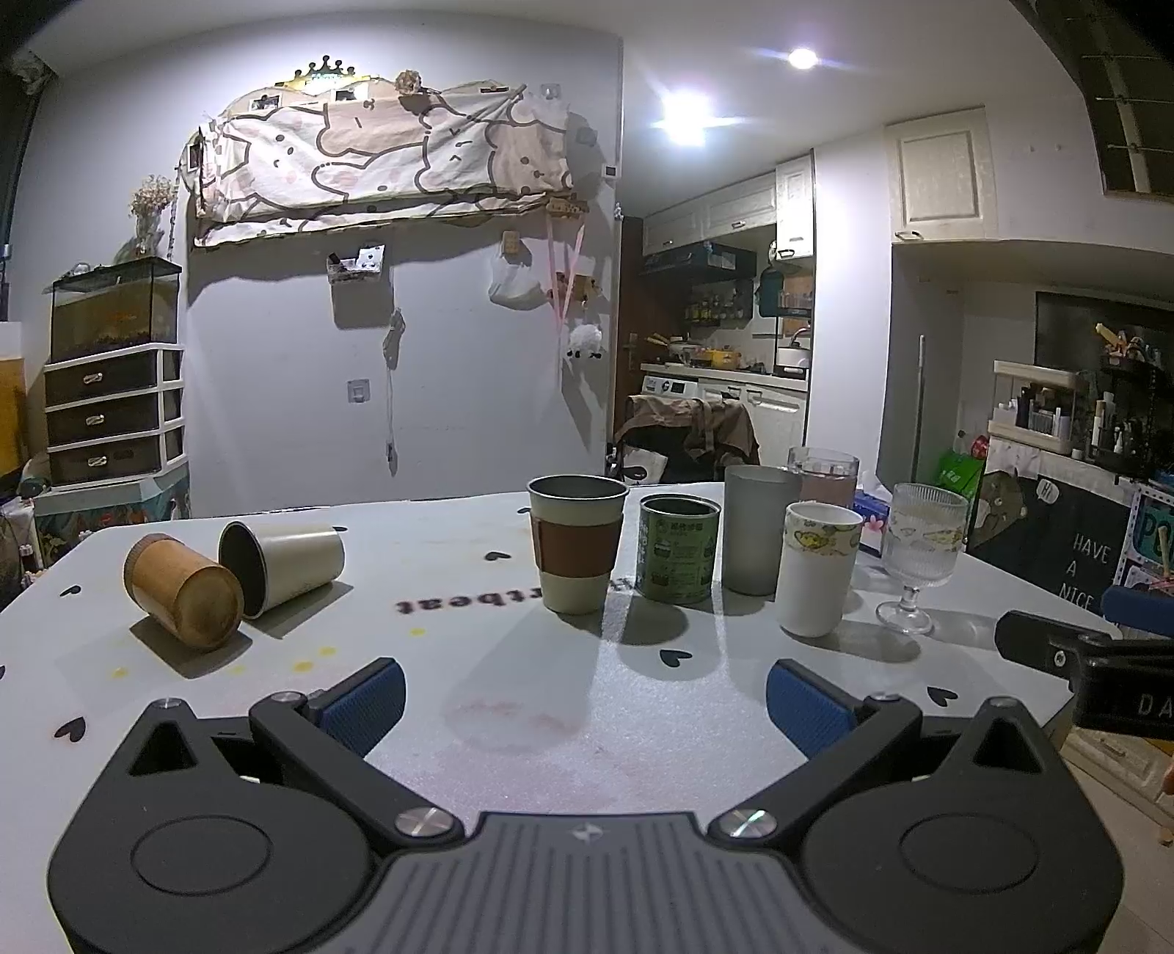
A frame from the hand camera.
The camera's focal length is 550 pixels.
Does a push to the right in the image carry the cream cup at (283,567) away from or toward the grey tumbler?
Answer:
toward
If this photo were flipped top-to-bottom, would the grey tumbler appear to the left or right of the cream cup at (283,567)?
Answer:
right
If a sonar at the camera pinged, whose echo would come back last, the grey tumbler or the wooden cup at (184,593)?
Answer:
the grey tumbler
If the robot grabbed the white cup at (819,569) when it meant to grab the wooden cup at (184,593), did it err to the right or left?
Answer:
right
Which statement about distance from the camera is false: the wooden cup at (184,593) is nearer or the grey tumbler is nearer?
Answer:
the grey tumbler is nearer
